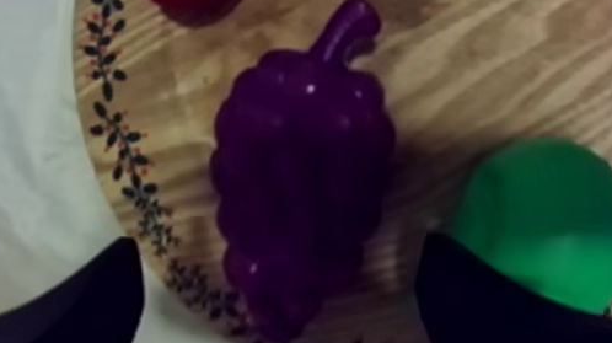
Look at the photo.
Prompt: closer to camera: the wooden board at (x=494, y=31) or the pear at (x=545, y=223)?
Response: the pear

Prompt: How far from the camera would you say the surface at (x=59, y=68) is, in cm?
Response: about 23.5 centimetres

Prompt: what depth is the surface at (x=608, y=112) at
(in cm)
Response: about 17.1 centimetres

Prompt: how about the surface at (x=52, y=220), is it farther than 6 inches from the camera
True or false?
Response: true

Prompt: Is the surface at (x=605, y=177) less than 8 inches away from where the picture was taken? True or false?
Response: true

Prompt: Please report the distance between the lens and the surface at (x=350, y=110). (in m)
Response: about 0.150 metres

